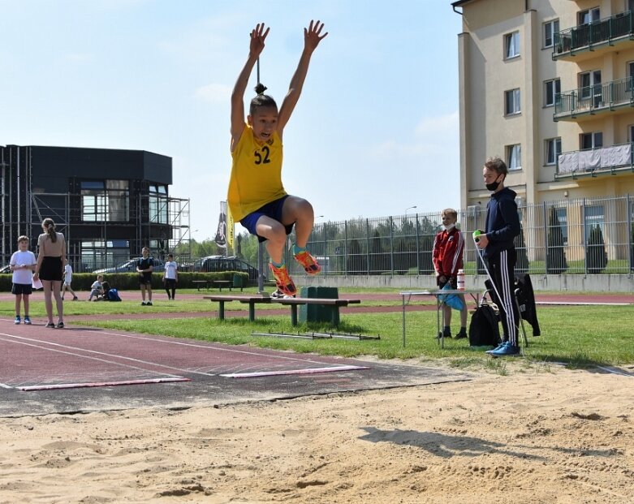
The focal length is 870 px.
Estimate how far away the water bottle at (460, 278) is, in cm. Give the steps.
Endpoints: (461, 268), (461, 290)
Physical size ≈ 29.5 cm
Apparent size = 290 - 268 = 22 px
Distance = focal length × physical size / apparent size = 870 × 29.5 / 22 = 1166.6 cm
